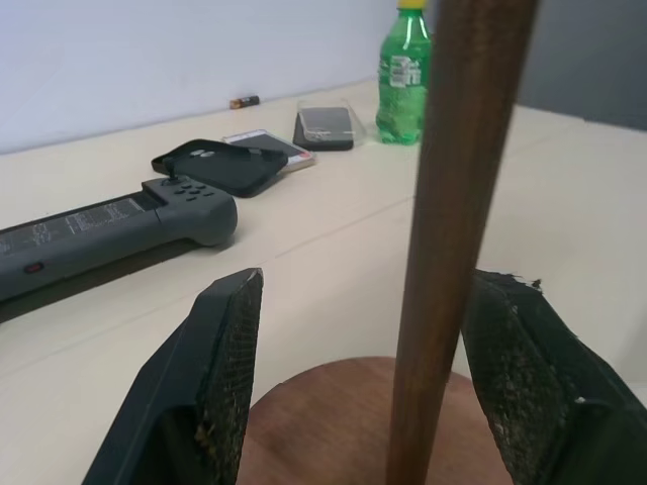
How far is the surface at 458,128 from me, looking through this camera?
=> 2.4 inches.
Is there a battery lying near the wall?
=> Yes, there is.
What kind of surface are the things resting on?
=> They are on a pale, cream-coloured tabletop.
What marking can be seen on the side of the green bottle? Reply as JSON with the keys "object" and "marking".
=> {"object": "green bottle", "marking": "white printed patch"}
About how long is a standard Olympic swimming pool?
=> 50 metres
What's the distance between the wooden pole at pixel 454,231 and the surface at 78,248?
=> 10.0 inches.
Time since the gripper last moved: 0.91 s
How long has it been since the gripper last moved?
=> 0.91 s
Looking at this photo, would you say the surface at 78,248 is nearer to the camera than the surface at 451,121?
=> No.
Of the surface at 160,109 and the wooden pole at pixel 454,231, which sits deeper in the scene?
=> The surface at 160,109.
